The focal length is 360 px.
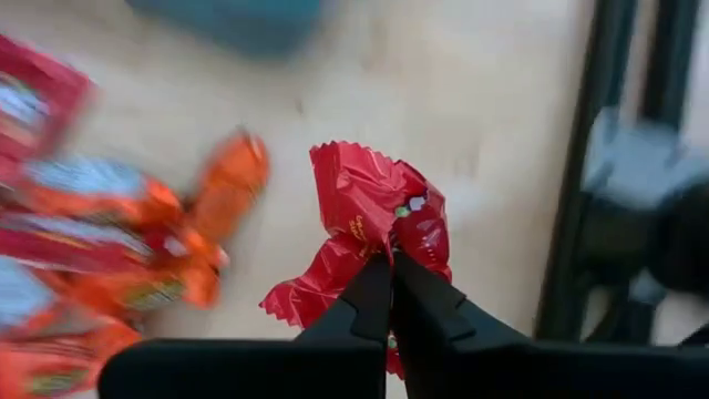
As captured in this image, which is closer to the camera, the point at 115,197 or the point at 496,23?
the point at 115,197

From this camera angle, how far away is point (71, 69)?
201mm

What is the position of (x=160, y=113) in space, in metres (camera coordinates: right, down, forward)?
(-0.115, -0.052, 0.209)

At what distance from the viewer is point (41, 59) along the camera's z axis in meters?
0.197

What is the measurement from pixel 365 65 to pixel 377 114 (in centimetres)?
3.4

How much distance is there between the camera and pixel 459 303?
0.072m

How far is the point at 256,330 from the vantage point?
0.207m

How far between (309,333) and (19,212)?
7.60 inches

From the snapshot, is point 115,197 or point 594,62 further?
point 594,62

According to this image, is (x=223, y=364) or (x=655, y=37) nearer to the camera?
(x=223, y=364)

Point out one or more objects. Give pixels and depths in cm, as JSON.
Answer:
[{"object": "red candy packet", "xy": [366, 216], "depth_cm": 10.3}]

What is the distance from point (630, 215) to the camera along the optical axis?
193mm

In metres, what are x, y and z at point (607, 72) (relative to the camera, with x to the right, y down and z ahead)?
(0.181, -0.093, 0.255)

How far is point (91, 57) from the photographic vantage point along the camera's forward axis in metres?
0.205

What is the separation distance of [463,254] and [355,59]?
14.8cm

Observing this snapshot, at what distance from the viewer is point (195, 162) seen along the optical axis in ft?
0.690

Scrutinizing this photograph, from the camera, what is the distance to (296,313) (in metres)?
0.113

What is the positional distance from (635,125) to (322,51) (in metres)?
0.227
